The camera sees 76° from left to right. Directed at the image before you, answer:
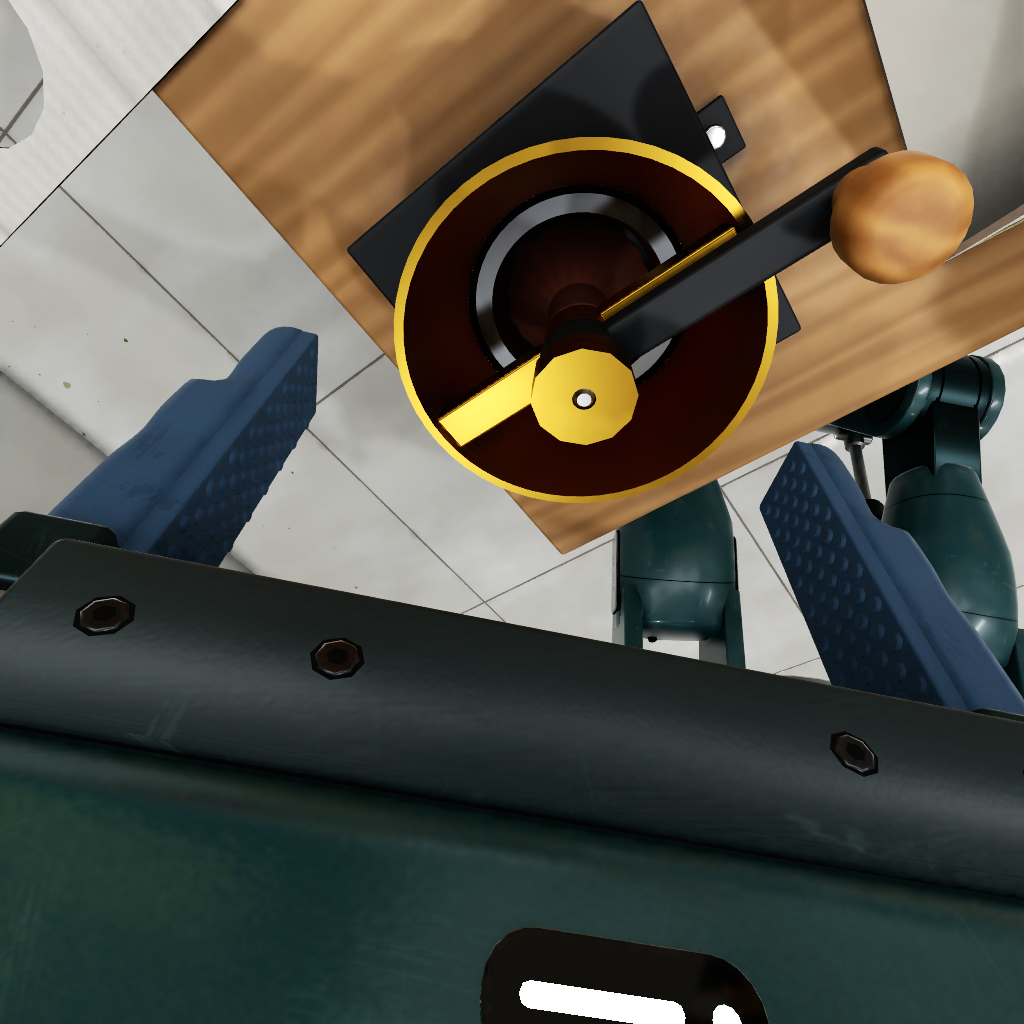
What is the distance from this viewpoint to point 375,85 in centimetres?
28.4

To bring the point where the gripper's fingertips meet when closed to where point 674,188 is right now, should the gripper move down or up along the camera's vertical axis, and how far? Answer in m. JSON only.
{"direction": "up", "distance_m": 0.075}

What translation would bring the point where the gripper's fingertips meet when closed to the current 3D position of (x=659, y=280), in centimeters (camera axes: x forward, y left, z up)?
(4.3, -3.4, 4.9)

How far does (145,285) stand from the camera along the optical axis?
3.771ft

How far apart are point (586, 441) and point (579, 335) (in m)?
0.030

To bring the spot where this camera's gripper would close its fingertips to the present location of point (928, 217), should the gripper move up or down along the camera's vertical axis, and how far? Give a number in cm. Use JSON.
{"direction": "up", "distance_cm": 4.2}

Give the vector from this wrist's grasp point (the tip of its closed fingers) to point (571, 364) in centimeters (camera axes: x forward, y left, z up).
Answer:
(2.6, -0.7, 2.0)

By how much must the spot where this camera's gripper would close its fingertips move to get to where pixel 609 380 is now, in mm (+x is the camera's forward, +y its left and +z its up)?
(28, -17, 16)

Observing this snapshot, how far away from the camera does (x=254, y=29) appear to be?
0.901 ft

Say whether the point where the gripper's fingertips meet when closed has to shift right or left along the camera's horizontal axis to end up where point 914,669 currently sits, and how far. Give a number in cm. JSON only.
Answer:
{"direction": "right", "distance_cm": 5.1}

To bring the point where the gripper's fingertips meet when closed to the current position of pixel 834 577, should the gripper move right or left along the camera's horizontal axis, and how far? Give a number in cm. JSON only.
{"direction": "right", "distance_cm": 5.1}

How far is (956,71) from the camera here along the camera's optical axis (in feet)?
0.876

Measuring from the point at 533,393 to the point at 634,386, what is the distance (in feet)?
0.091

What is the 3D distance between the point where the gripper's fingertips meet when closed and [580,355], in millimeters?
34

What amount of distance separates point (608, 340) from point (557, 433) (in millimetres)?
30

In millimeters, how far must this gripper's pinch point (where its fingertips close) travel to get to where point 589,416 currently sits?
38

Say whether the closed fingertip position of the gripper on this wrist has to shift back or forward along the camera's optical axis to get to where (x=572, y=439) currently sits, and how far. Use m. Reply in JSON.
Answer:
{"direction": "forward", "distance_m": 0.040}

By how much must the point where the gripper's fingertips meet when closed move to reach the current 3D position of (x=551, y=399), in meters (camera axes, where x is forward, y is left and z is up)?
(0.033, -0.002, 0.012)

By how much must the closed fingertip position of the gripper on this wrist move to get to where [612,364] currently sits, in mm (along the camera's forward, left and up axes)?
(25, -18, 20)

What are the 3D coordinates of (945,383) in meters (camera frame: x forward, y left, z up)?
(0.657, -0.436, 0.129)
